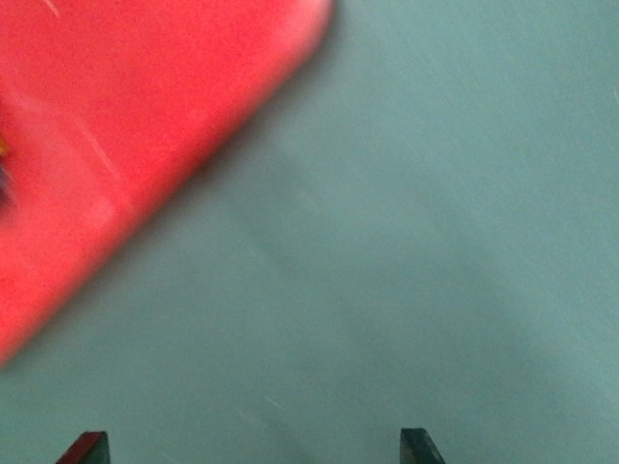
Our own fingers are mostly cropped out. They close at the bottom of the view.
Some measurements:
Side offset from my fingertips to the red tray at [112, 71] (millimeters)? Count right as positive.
-85
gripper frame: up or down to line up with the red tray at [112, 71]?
up
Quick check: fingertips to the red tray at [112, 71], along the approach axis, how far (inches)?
4.6
